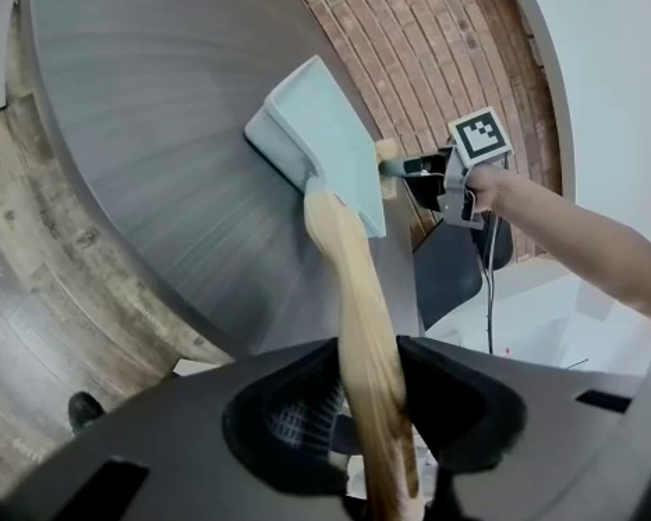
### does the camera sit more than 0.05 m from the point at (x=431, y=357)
Yes.

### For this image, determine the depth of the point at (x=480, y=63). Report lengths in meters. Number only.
0.399

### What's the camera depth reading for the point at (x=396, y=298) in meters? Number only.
0.287

